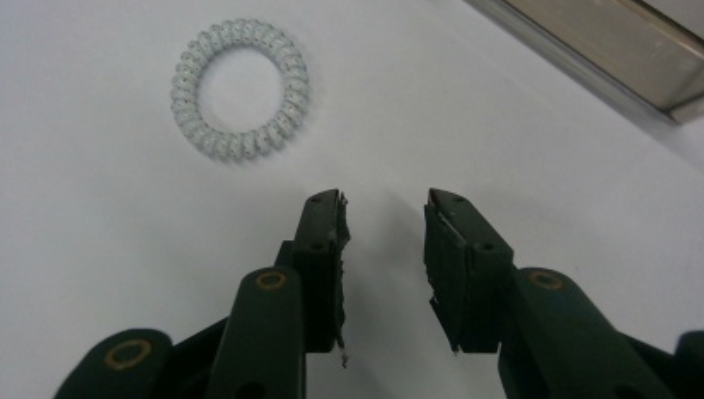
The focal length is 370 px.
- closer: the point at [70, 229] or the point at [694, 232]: The point at [694, 232].
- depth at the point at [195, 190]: 0.140 m.
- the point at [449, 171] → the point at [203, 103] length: 0.097 m.
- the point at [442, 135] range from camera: 0.133 m.
